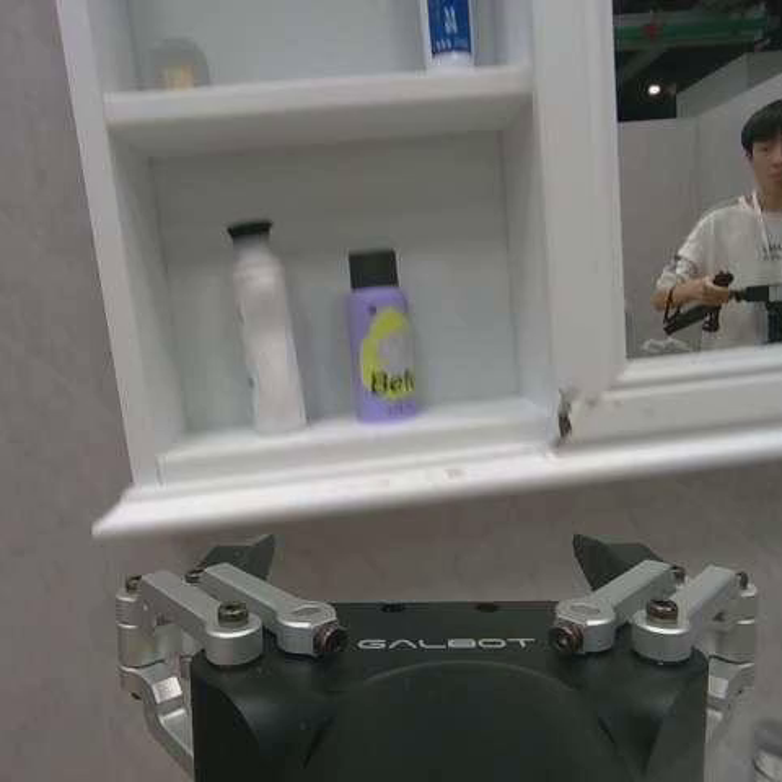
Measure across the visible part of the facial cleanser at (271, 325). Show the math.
Real span ≈ 3.5 cm
Edge pixels: (241, 330), (291, 323)
Span in the image = √((291 − 241)² + (330 − 323)²) = 50 px
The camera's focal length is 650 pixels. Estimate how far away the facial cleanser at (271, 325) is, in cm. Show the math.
Depth = focal length × real span / span in the image = 650 × 3.5 / 50 = 45.5 cm
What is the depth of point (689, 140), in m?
0.460
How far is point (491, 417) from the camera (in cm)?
43.8
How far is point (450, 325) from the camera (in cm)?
52.0
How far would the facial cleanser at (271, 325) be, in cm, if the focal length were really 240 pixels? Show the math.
Depth = focal length × real span / span in the image = 240 × 3.5 / 50 = 16.8 cm
